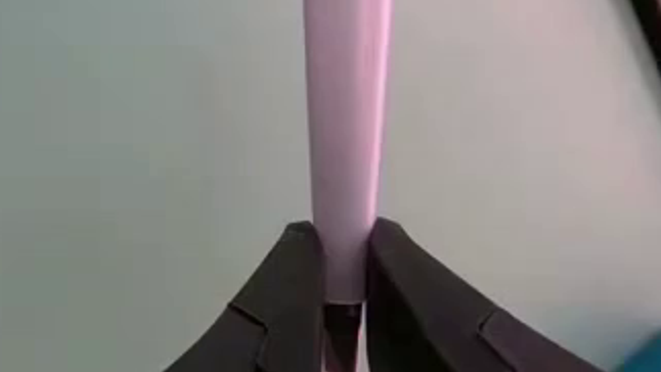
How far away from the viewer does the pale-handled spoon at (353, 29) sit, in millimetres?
I'd say 94mm.
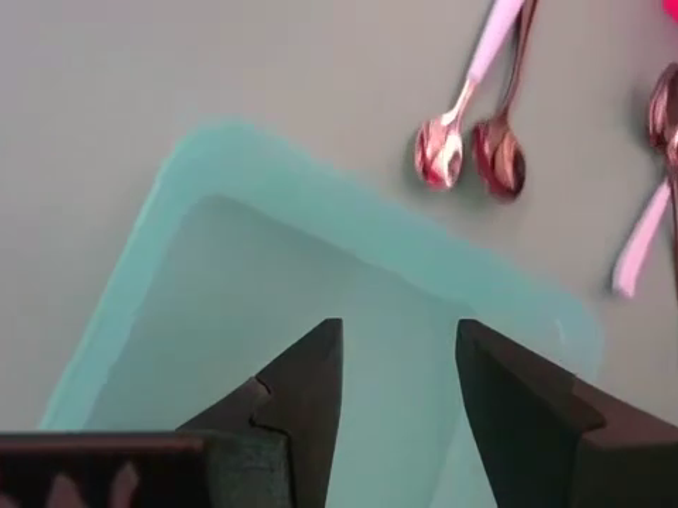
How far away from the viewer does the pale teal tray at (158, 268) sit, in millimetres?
I'd say 190mm.
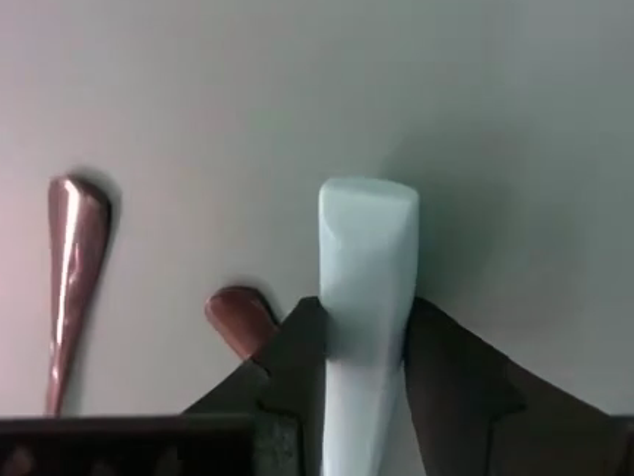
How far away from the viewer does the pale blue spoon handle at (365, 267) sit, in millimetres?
I'd say 90mm.
